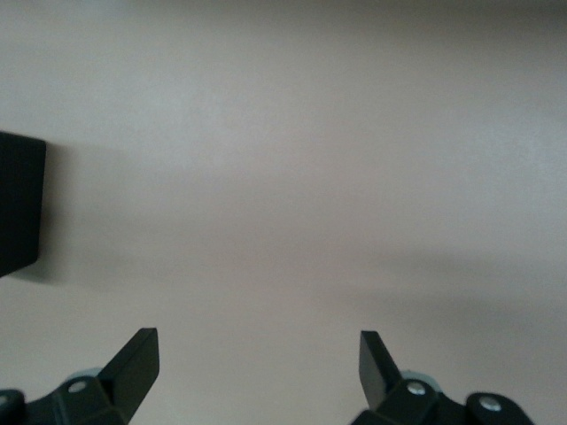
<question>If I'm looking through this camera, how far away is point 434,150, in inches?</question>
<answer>20.3 in</answer>
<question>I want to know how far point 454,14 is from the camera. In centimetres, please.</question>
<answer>49.3 cm</answer>
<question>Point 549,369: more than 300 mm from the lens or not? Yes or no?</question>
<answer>yes</answer>
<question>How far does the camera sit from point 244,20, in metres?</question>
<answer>0.526 m</answer>
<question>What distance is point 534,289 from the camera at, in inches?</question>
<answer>20.6 in</answer>
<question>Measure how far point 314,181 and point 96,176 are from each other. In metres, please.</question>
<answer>0.369 m</answer>
